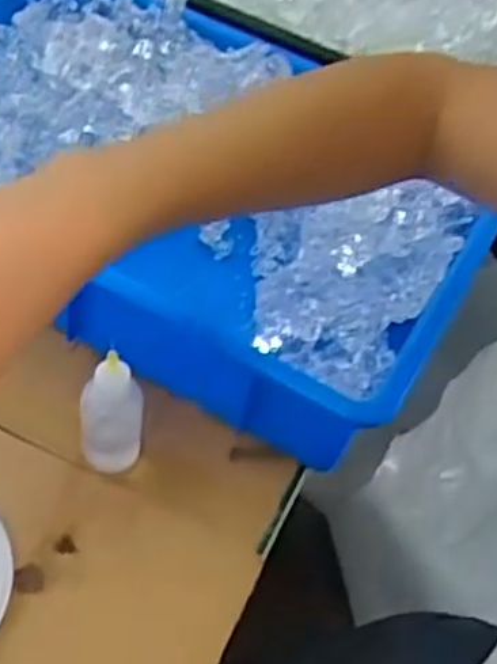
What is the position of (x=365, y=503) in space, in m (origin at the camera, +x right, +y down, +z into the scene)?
(0.112, 0.164, 0.829)

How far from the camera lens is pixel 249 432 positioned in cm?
55.7

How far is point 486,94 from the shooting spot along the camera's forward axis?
0.42m

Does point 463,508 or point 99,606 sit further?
point 463,508

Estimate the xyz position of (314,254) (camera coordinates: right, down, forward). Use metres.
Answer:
(0.044, -0.052, 0.602)

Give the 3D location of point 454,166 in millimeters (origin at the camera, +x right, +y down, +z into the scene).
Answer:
(96, -77, 425)

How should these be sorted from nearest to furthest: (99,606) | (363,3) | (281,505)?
(99,606) < (281,505) < (363,3)

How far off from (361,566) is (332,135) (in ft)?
1.84

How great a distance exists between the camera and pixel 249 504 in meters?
0.53

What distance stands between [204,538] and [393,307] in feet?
0.64

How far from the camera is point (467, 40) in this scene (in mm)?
714

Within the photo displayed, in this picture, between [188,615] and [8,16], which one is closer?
[188,615]

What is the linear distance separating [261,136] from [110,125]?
0.919ft

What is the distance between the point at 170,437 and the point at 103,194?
0.766ft

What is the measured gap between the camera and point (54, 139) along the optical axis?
0.64 m

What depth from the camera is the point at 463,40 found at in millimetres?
713

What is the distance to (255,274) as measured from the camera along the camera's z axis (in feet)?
2.09

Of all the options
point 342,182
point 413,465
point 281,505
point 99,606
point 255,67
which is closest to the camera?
point 342,182

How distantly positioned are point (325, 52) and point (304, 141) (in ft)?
1.03

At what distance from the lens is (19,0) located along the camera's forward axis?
664 mm

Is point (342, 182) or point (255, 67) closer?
point (342, 182)

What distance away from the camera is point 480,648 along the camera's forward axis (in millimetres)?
565

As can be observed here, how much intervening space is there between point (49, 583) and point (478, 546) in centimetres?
56.3
